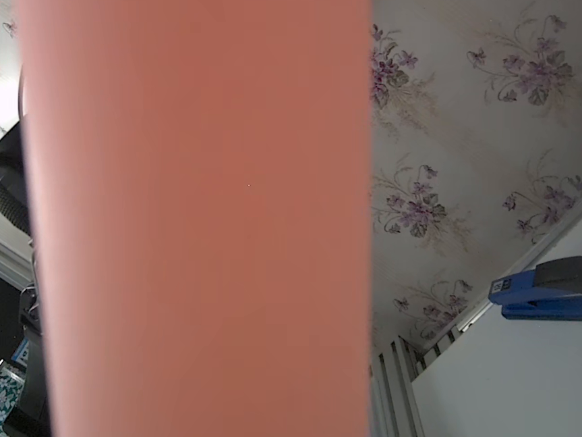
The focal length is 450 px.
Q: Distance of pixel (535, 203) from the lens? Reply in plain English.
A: 0.697 m.
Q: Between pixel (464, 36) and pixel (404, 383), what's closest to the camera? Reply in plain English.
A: Pixel (464, 36) is closer.
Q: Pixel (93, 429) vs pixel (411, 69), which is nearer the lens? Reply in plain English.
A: Pixel (93, 429) is closest.
